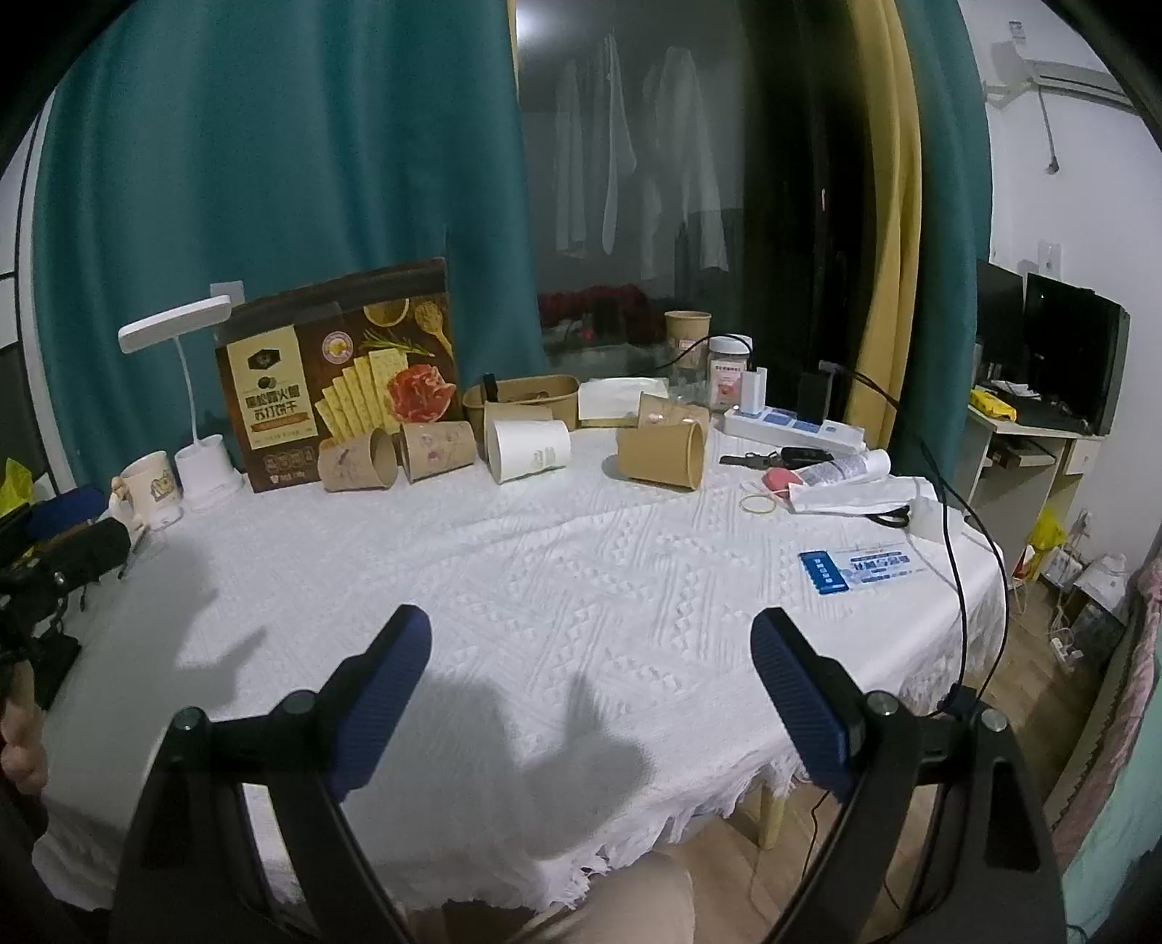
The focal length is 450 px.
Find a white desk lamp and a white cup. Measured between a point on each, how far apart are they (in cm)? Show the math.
White desk lamp: at (208, 476), depth ≈ 48.9 cm
White cup: at (522, 447), depth ≈ 47.6 cm
Difference in the image plane ≈ 50.1 cm
Depth difference = 48.9 - 47.6 = 1.3 cm
Straight-line distance = sqrt(difference in the image plane^2 + depth difference^2) = sqrt(50.1^2 + 1.3^2) = 50.1 cm
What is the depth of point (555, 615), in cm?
31.8
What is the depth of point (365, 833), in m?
0.163
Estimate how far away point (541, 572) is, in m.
0.361
